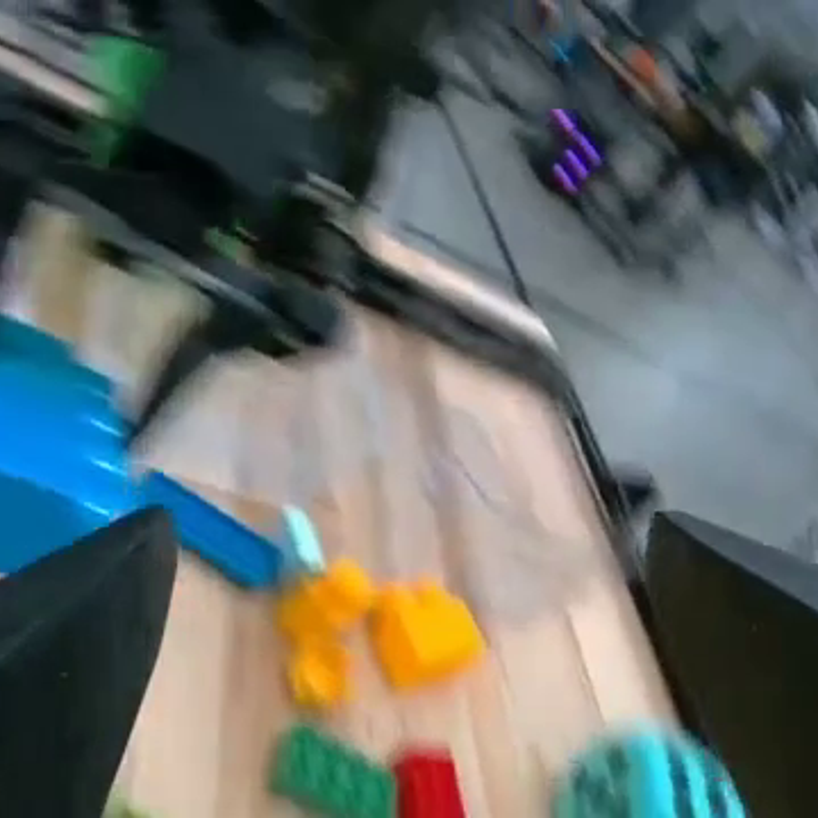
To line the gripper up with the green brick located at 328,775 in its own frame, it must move 9.9 in down.
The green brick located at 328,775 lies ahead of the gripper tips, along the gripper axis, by 7.6 in.
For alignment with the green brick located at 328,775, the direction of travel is left.
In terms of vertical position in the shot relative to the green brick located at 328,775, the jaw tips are further up.
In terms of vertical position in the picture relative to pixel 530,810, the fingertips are further up.
